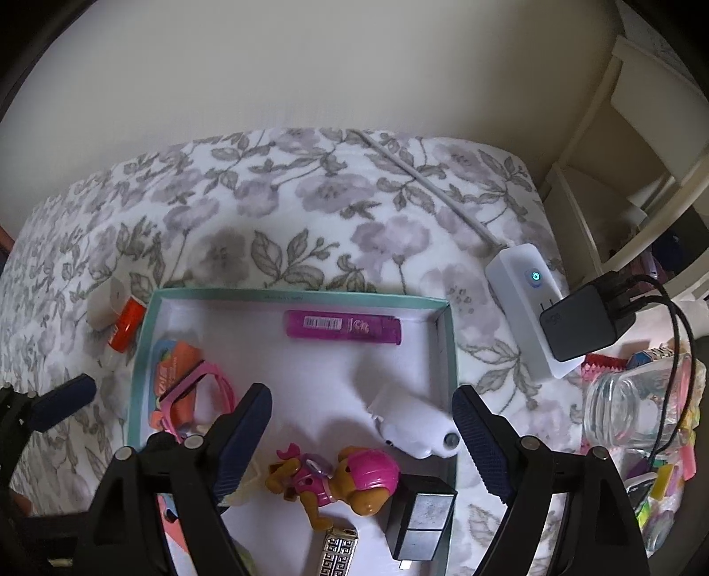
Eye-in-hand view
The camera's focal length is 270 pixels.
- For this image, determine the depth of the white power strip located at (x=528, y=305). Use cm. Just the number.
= 18.2
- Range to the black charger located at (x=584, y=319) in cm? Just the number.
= 12.9
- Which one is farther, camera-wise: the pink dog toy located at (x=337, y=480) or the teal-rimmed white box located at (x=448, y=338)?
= teal-rimmed white box
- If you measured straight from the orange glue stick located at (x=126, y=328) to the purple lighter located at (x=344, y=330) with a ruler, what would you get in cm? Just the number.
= 19.7
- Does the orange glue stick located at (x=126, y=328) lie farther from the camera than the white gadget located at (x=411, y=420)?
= yes
